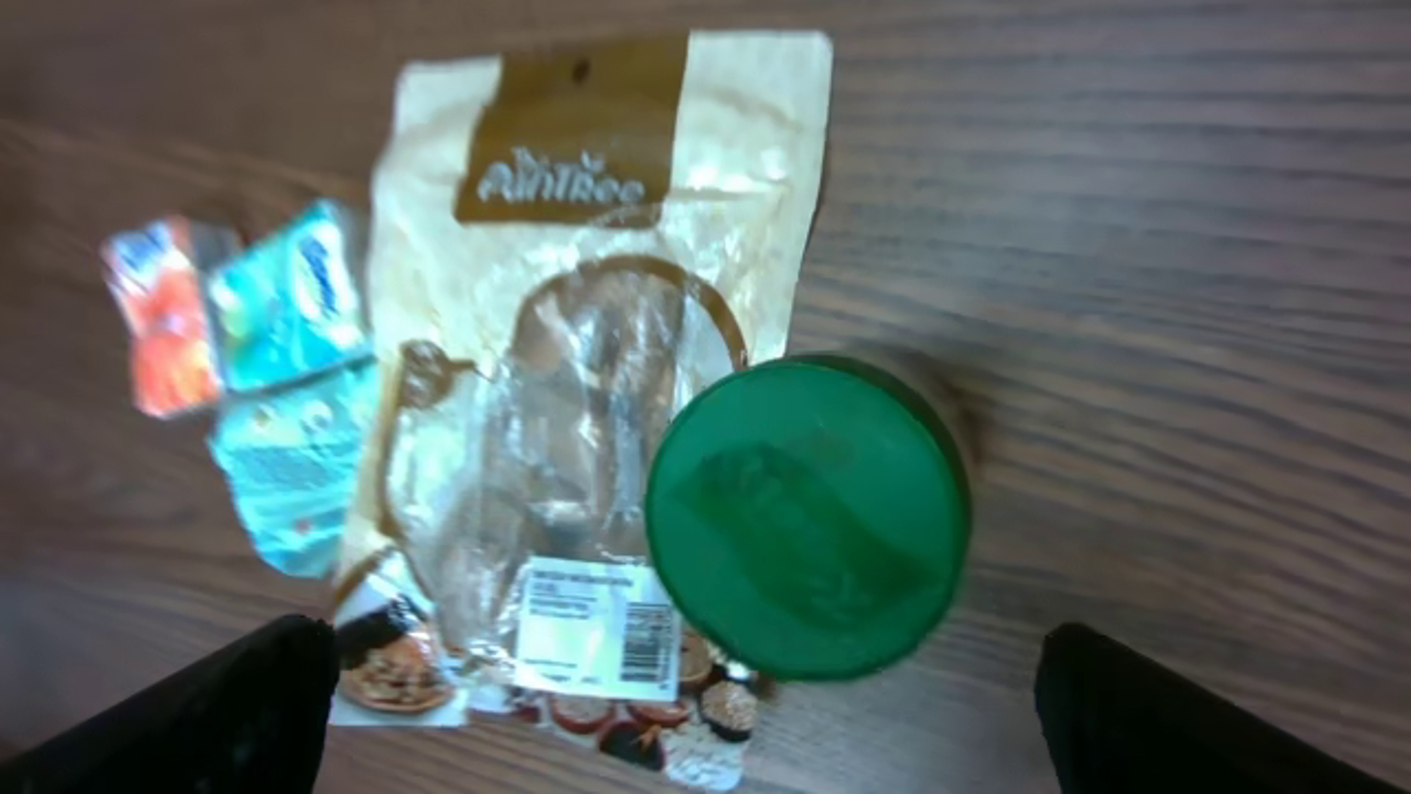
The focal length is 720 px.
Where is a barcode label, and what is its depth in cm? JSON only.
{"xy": [596, 623], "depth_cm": 22.0}
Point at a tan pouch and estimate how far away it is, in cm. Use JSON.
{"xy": [596, 331], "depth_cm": 21.8}
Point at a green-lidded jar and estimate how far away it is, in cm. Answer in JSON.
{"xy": [805, 514], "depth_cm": 13.9}
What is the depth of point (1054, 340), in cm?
20.0
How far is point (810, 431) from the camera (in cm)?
13.7
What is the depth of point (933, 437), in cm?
13.0
